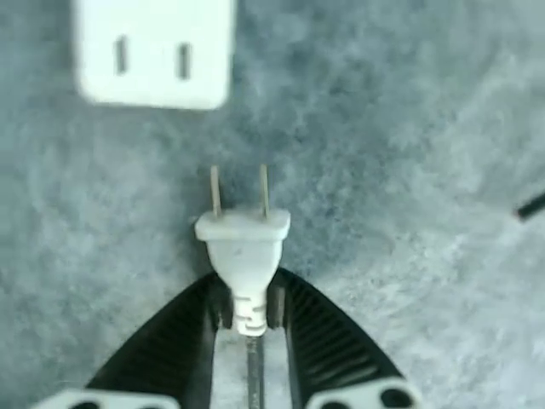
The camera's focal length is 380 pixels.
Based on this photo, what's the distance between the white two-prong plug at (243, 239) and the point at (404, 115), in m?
They're about 0.062m apart.

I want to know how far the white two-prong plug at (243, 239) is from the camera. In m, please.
Depth: 0.114m.

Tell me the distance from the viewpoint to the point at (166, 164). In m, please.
It's 0.119m away.

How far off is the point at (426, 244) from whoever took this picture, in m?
About 0.134m.

